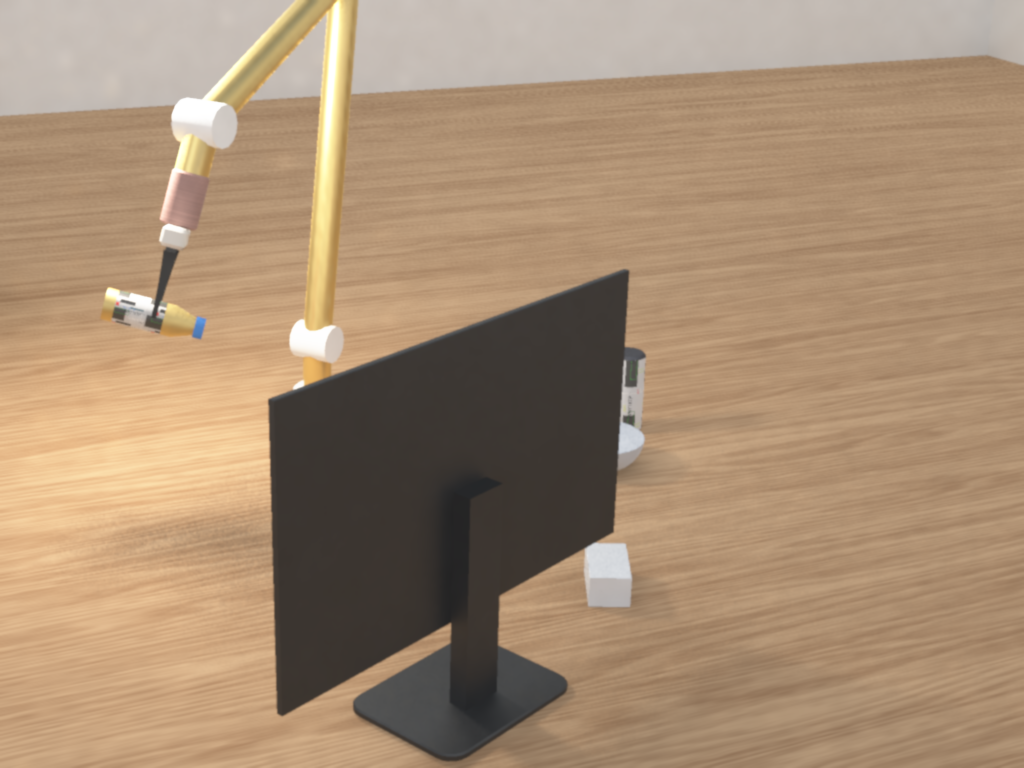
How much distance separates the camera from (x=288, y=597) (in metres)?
1.626

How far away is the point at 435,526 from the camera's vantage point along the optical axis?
178.1cm

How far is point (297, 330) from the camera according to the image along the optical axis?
8.736 ft

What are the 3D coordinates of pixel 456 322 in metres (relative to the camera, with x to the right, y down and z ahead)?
(-0.106, -0.118, 3.123)

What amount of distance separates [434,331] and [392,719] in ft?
4.303

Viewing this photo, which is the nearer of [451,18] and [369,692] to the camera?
[369,692]

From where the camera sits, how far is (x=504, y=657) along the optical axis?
1983 millimetres

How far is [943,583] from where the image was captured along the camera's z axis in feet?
7.257

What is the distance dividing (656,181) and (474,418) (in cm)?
246.5

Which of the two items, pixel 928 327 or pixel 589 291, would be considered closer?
pixel 589 291

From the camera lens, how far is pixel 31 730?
1828mm

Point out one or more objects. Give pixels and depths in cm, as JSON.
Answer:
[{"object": "bottle", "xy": [142, 313], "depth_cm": 223.9}, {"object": "monitor", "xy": [443, 511], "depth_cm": 178.5}]

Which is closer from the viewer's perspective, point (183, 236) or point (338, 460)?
point (338, 460)

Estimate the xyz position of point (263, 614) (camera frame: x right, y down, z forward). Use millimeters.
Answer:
(-317, 294, 2081)

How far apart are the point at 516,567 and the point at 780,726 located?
35.6 centimetres

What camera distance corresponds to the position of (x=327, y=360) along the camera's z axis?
8.715ft

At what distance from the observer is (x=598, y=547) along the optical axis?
2.185 m

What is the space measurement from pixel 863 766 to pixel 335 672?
597 millimetres
